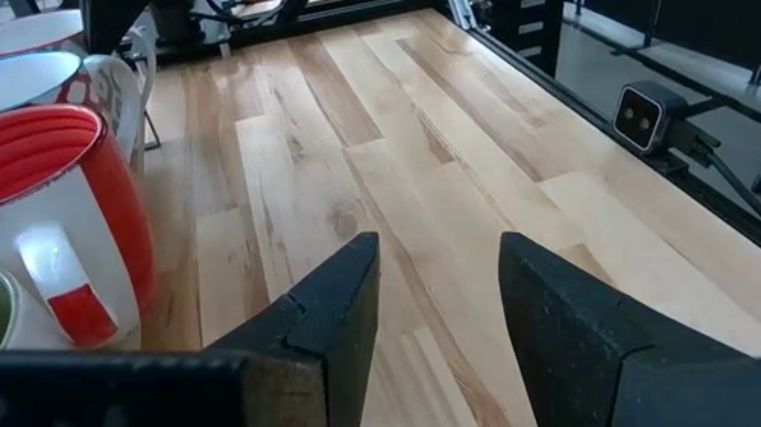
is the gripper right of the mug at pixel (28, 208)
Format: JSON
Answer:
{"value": true}
